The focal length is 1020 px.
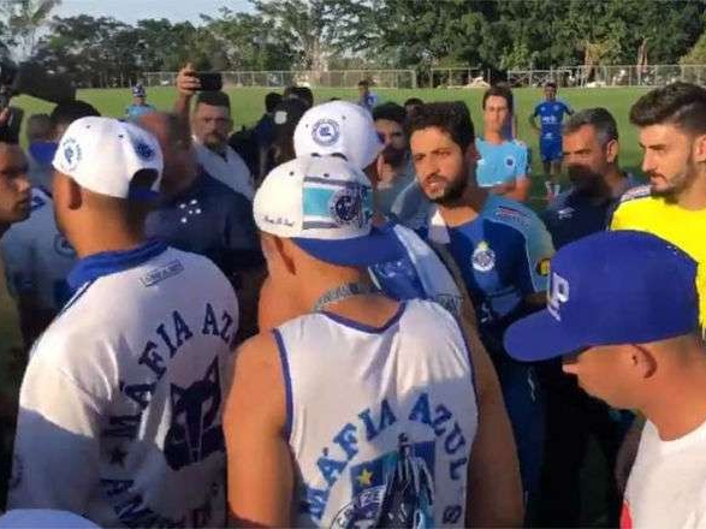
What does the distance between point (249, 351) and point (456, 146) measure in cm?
229

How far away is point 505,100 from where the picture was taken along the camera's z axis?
8.64 m

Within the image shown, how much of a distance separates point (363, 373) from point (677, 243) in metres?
2.36

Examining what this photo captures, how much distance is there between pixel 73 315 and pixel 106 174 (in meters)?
0.43

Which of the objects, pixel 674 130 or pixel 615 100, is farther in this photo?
pixel 615 100

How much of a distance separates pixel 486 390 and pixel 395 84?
56.4 m

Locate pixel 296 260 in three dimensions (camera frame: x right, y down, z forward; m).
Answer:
(-0.13, -0.01, 2.29)

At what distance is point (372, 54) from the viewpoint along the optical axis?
222ft

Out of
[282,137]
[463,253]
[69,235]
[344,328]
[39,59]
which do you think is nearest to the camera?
[344,328]

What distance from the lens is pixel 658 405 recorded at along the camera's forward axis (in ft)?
6.41

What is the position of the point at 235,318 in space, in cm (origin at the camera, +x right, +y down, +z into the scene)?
(-33, 15, 290)

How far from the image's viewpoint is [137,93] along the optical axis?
19.7 meters

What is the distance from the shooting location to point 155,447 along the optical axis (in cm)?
263

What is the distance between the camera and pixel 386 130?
22.6ft

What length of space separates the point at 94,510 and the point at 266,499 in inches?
27.7

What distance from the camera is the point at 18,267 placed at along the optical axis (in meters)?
4.05

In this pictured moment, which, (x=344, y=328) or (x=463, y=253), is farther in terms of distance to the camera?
(x=463, y=253)

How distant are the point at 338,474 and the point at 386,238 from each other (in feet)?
1.82

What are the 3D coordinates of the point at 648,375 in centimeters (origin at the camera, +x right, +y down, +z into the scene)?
(56, 21, 194)

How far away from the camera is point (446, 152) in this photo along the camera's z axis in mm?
4233

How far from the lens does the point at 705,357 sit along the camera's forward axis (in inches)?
76.9

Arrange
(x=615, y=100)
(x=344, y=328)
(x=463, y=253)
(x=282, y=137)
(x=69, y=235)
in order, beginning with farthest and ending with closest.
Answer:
(x=615, y=100) > (x=282, y=137) > (x=463, y=253) > (x=69, y=235) > (x=344, y=328)

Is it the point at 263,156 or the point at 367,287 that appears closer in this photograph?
the point at 367,287
